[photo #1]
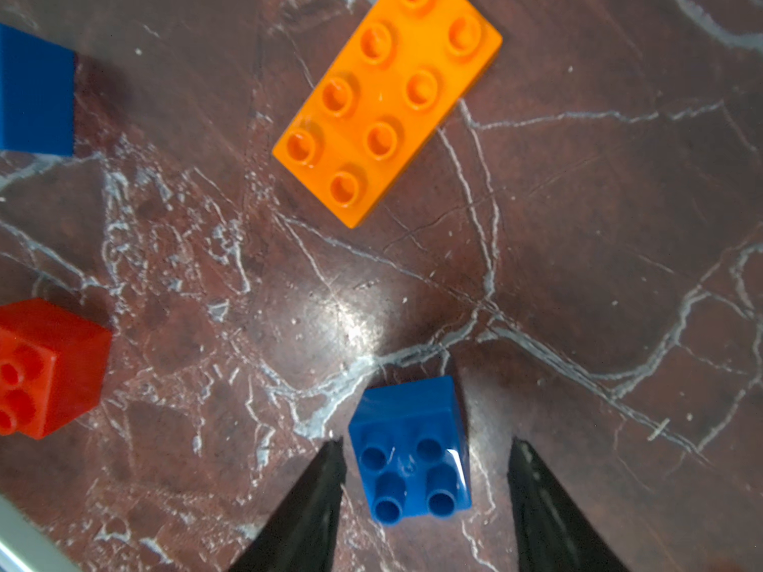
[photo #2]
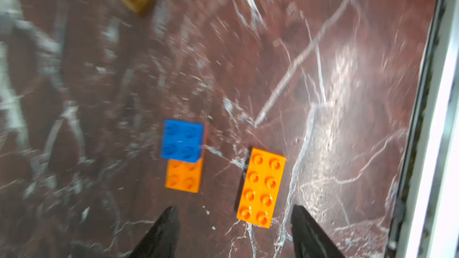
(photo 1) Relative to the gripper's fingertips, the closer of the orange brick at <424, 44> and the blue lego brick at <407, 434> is the blue lego brick.
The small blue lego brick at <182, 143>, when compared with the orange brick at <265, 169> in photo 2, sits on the left.
